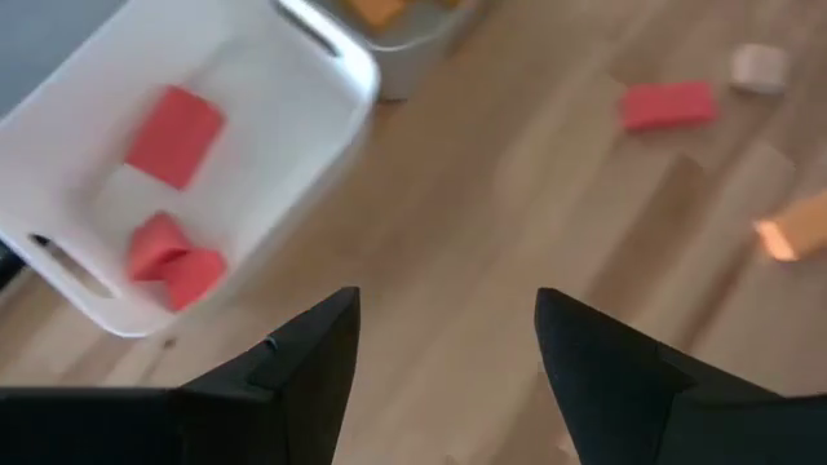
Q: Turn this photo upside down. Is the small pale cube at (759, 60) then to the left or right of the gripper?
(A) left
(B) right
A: (A) left
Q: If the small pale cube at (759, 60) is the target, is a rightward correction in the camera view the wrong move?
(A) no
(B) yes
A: (A) no
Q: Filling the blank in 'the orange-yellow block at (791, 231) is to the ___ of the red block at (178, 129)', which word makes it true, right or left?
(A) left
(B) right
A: (B) right
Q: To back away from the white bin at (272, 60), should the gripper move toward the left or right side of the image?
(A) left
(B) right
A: (B) right
